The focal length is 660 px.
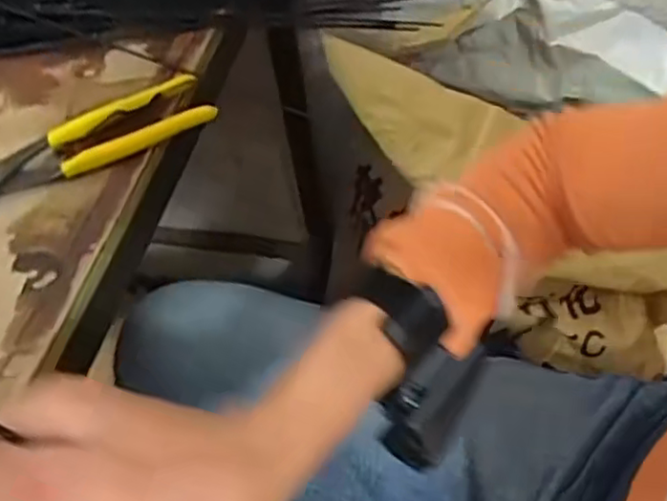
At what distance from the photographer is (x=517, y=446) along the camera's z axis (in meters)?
0.450

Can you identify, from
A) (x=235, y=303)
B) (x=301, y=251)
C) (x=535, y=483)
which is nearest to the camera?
(x=535, y=483)

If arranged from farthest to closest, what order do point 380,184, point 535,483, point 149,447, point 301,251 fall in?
point 301,251, point 380,184, point 535,483, point 149,447

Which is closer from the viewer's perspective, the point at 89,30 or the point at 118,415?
the point at 118,415

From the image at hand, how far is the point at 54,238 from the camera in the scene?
0.434m

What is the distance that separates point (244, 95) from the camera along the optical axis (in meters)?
0.921

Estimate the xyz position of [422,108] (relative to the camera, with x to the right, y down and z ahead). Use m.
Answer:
(0.072, -0.114, 0.522)

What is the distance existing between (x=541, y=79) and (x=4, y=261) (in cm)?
54.2

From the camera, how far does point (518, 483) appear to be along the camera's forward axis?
43.9cm

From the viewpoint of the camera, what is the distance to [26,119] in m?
0.497

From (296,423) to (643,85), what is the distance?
1.772ft

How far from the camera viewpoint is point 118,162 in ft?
1.526

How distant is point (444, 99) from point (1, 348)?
1.151 feet

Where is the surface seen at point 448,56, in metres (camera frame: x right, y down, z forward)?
(0.135, -0.227, 0.757)

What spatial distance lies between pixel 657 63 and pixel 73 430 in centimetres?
62.2

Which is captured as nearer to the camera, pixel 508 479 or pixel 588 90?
pixel 508 479

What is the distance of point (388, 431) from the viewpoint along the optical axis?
1.104 feet

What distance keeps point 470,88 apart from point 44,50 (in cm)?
46.1

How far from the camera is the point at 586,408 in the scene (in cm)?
47.6

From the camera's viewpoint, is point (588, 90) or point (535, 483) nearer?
point (535, 483)

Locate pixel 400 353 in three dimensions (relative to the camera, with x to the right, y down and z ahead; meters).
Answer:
(0.031, 0.047, 0.301)

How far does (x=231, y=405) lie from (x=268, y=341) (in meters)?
0.049

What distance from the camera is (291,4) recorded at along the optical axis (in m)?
0.686
